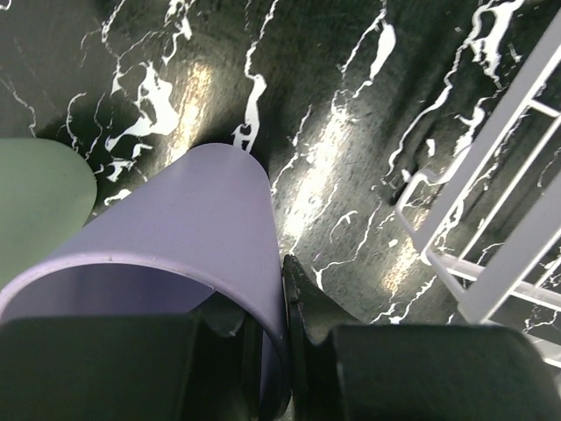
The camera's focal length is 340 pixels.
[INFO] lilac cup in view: yes
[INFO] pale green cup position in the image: <39, 202>
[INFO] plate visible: no
